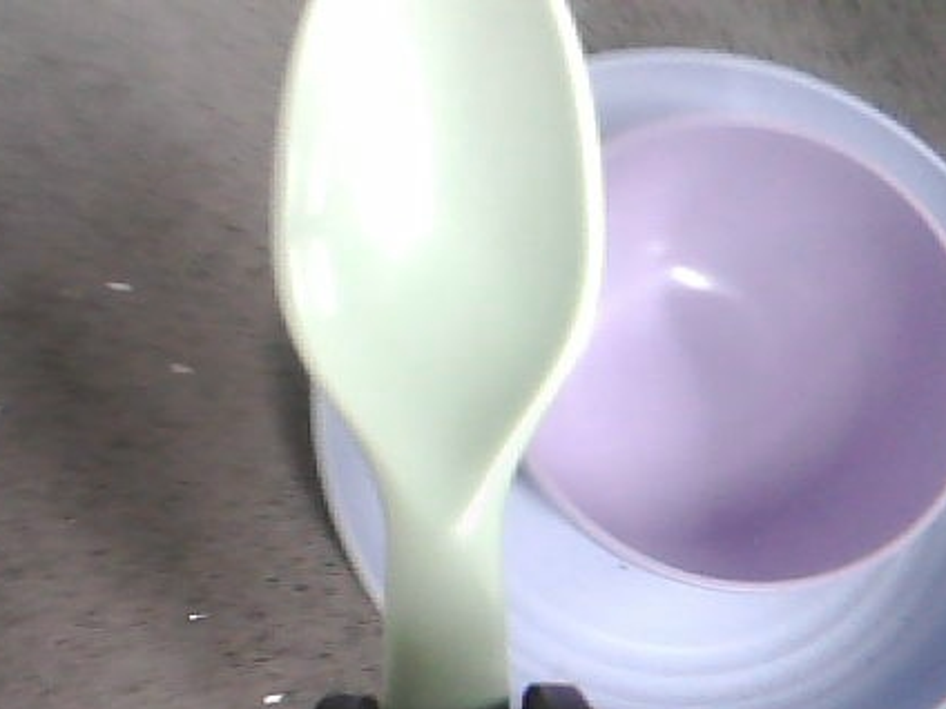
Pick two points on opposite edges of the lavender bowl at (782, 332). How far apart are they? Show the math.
True size ≈ 12.6 cm
Endpoints: (719, 582), (830, 146)
Apparent size = √((830 - 719)² + (582 - 146)²) = 450 px
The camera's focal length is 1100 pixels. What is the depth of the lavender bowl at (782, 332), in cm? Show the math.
Distance from the camera = focal length × true size / apparent size = 1100 × 12.6 / 450 = 30.8 cm
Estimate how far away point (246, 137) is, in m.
0.356
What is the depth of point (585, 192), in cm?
12.7
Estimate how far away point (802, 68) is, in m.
0.382
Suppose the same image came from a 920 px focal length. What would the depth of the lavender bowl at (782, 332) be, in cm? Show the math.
Distance from the camera = focal length × true size / apparent size = 920 × 12.6 / 450 = 25.8 cm
